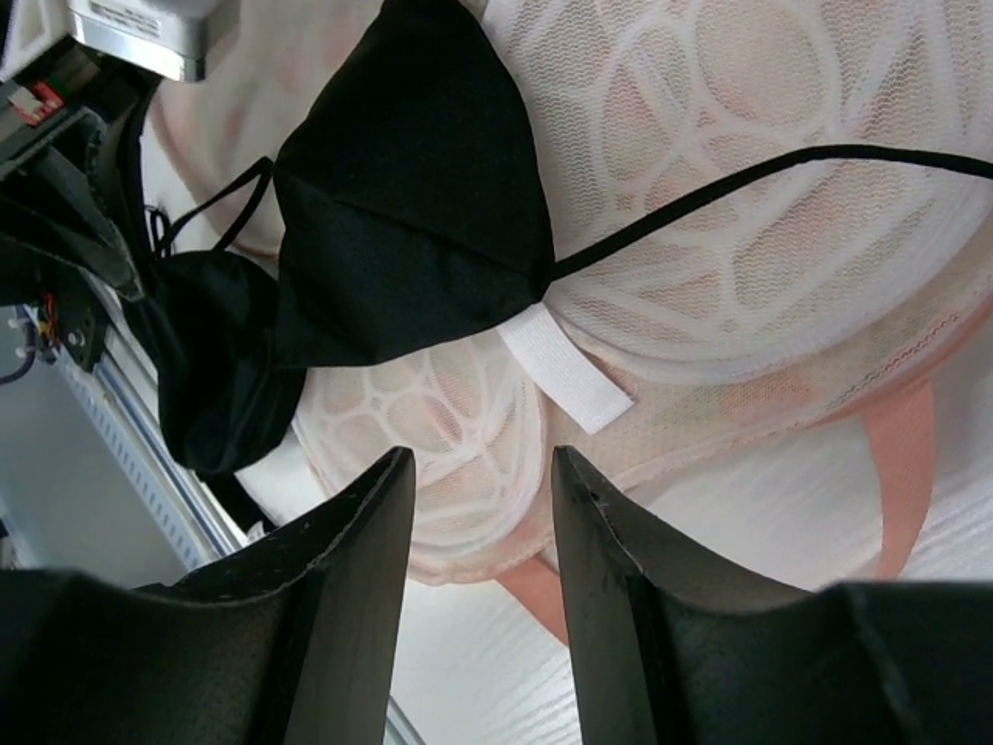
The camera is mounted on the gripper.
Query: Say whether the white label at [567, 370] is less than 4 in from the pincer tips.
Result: yes
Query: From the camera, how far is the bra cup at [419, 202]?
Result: 8 in
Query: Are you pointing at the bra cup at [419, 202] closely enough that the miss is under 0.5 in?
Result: no
